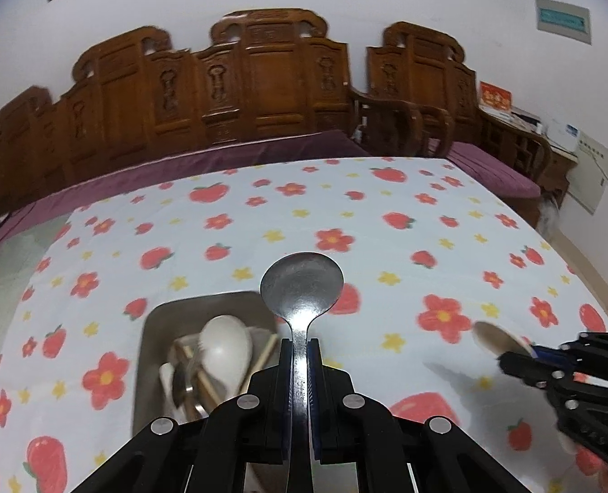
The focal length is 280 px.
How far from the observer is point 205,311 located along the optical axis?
248mm

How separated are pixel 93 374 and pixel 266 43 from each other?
1.310 m

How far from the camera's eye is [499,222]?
0.453 meters

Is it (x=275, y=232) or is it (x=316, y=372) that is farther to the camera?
(x=275, y=232)

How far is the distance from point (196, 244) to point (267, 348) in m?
0.217

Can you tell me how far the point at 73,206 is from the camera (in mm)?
794

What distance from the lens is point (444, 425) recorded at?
0.059m

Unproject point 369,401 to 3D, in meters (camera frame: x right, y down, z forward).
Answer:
(0.020, 0.047, 0.074)

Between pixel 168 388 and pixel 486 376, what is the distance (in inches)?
12.23

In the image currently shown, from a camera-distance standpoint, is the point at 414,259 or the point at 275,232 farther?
the point at 275,232

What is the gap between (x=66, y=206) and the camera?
812mm

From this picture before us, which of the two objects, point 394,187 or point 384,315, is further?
point 394,187

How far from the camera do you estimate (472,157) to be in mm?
1061

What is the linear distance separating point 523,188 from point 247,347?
1.214m

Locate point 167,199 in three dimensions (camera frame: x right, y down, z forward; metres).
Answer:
(-0.273, -0.101, 0.511)

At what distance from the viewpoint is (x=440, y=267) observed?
34.9 centimetres

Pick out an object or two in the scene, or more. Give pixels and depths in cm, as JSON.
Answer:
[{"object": "steel spoon", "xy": [300, 287], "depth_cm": 14.6}]

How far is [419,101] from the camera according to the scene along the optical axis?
122.7cm
